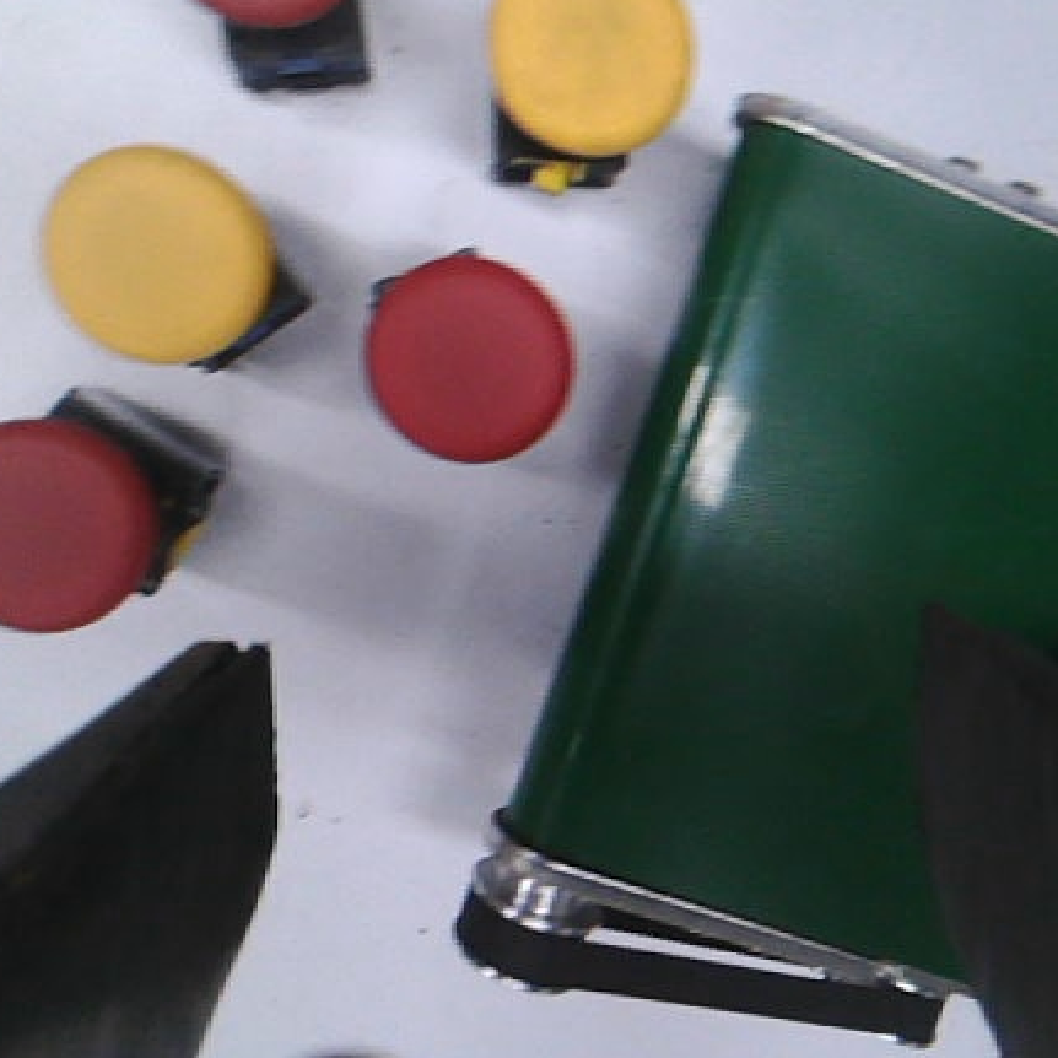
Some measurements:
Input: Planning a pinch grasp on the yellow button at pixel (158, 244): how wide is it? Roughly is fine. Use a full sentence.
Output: The breadth of the yellow button at pixel (158, 244) is about 38 mm.
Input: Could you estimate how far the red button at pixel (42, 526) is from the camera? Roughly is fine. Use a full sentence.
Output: By my estimate, the red button at pixel (42, 526) is 210 mm from the camera.
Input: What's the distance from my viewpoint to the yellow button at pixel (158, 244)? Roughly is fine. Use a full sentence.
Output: Looking through the camera, the yellow button at pixel (158, 244) is about 209 mm away.
